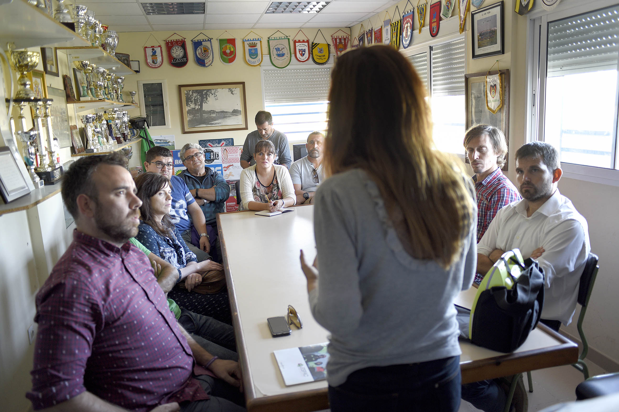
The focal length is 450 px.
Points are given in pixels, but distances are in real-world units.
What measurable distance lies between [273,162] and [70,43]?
179 cm

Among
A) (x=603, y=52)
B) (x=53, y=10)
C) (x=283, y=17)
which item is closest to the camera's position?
(x=603, y=52)

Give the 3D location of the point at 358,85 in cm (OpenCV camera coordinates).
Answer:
(10, -24, 87)

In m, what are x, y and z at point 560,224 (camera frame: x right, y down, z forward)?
(1.09, 0.08, 1.94)

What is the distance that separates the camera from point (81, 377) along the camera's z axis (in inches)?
45.4

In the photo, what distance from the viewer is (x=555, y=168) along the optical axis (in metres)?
2.10

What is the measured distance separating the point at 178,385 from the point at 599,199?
8.48 feet

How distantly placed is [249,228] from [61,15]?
1696 millimetres

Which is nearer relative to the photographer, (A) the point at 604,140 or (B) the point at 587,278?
(B) the point at 587,278

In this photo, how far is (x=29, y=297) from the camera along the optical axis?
80.9 inches

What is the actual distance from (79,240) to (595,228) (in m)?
2.81

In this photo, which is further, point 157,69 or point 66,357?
point 157,69

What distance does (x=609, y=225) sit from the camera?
2.62 metres

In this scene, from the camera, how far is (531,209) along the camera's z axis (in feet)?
7.10

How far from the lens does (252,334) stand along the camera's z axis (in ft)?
5.00

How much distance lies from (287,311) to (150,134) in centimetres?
517

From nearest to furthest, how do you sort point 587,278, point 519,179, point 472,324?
point 472,324
point 587,278
point 519,179

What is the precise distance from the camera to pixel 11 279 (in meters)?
1.88

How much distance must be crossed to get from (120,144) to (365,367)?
4.13 meters

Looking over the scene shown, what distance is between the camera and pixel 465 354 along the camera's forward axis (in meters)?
1.33

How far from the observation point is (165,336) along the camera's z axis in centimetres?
144

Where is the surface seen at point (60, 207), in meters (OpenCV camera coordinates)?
(-1.42, 0.01, 2.54)

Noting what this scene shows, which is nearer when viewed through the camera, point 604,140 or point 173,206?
point 604,140
